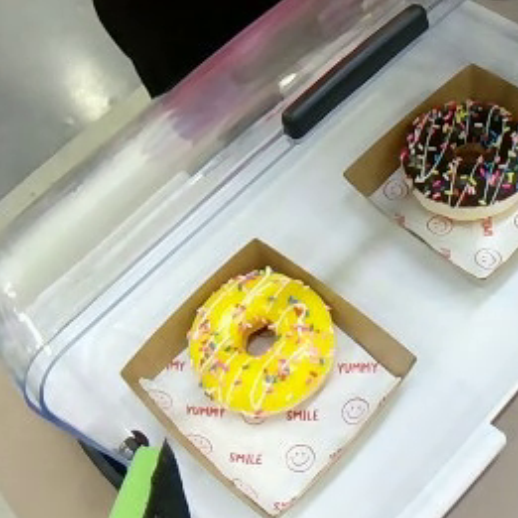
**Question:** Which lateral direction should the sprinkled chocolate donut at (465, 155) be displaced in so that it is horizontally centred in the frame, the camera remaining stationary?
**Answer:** left

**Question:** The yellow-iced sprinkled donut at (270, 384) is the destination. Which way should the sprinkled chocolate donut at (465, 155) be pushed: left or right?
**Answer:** left

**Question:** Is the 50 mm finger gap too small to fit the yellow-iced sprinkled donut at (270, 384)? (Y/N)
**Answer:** Y

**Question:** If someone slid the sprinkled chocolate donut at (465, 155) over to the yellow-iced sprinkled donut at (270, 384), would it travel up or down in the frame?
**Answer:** down

